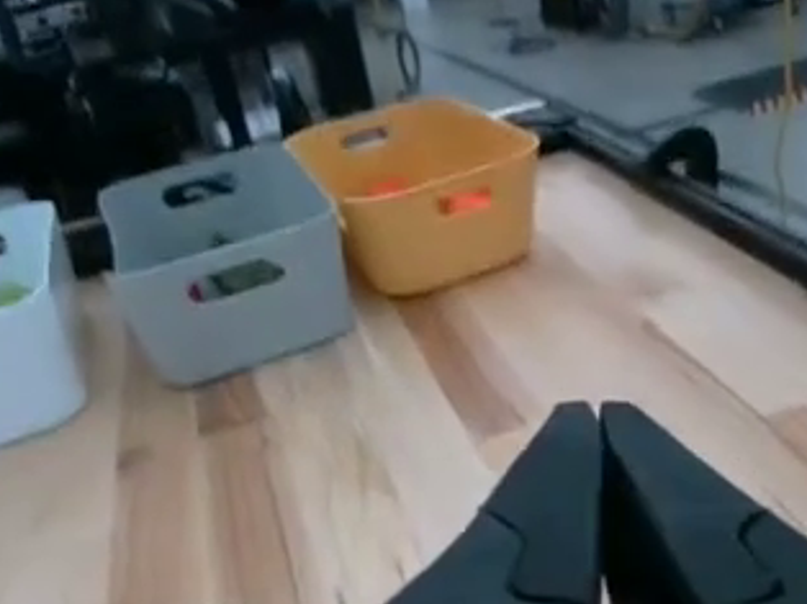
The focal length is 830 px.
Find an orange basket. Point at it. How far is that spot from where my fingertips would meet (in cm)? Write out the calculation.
Where the fingertips would meet: at (598, 442), depth ≈ 10.9 cm
Orange basket: at (440, 188), depth ≈ 52.6 cm
Ahead = object depth - fingertip depth = 52.6 - 10.9 = 41.7 cm
Right of the fingertips ≈ -6.0 cm
Down from the fingertips ≈ -8.9 cm
Distance = sqrt(ahead^2 + right^2 + down^2) = sqrt(41.7^2 + (-6.0)^2 + (-8.9)^2) = 43.1 cm
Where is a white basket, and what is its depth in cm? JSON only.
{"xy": [6, 394], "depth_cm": 45.7}
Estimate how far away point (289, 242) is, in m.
0.493
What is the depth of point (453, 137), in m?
0.686
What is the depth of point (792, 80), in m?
3.947
